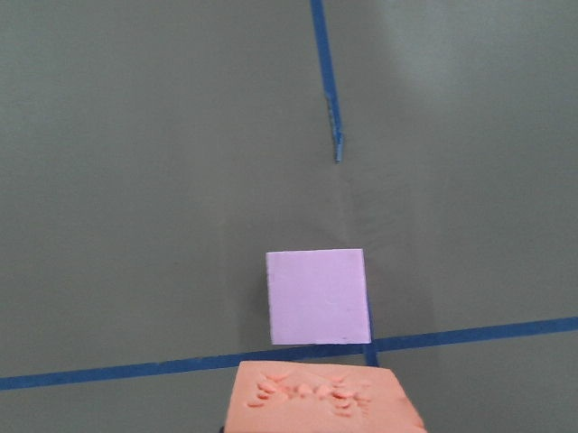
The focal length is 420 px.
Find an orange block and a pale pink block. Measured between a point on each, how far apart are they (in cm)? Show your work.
Orange block: at (346, 399), depth ≈ 14.7 cm
Pale pink block: at (318, 292), depth ≈ 26.5 cm
Gap in the image plane ≈ 1.7 cm
Depth gap = 26.5 - 14.7 = 11.8 cm
Total distance = √(gap in the image plane² + depth gap²) = √(1.7² + 11.8²) = 11.9 cm
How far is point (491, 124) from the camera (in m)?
0.325
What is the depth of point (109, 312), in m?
0.331
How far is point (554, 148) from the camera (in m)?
0.320
